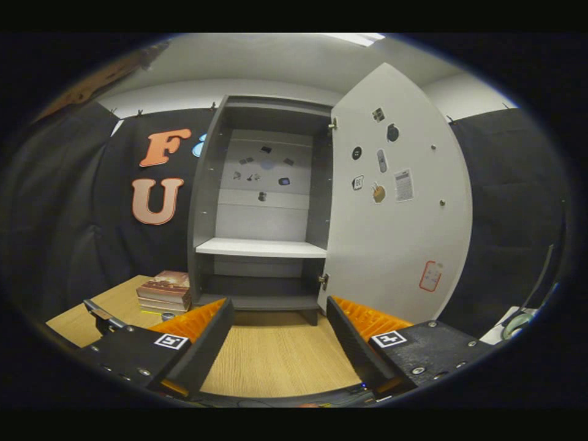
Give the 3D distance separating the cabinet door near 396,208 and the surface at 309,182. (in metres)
It's about 0.576 m.

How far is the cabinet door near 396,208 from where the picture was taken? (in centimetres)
About 27.5 cm.

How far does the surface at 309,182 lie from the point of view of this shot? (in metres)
It's about 0.819 m away.

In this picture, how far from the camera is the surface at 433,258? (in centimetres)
Looks like 19.0 cm.

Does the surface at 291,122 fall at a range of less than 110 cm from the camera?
yes

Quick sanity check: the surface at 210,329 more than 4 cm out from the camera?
yes

